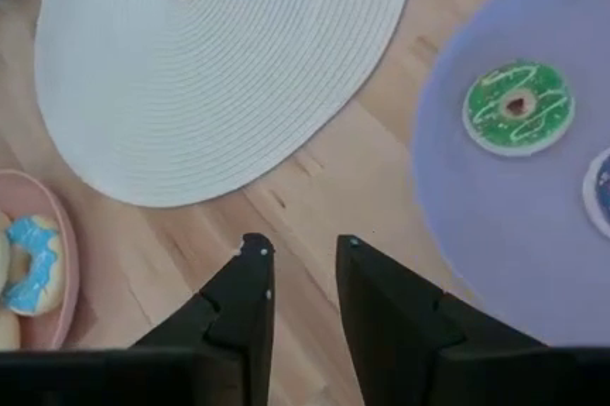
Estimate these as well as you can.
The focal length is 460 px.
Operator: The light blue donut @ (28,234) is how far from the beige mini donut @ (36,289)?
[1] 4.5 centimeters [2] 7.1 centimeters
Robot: [1]
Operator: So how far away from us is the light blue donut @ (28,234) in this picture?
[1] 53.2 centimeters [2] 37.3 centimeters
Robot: [2]
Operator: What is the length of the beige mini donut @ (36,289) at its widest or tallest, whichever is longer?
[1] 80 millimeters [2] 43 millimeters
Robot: [1]
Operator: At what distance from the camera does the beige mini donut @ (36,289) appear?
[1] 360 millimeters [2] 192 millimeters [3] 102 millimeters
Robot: [1]
